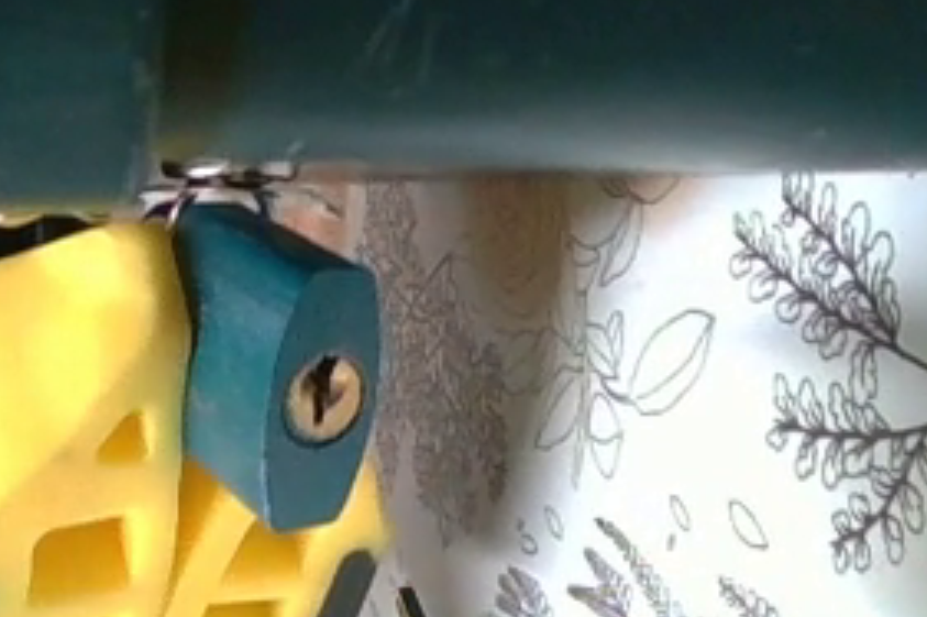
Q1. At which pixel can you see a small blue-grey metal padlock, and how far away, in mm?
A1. column 278, row 367, 112 mm

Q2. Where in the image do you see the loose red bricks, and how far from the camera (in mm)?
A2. I can't see the loose red bricks here.

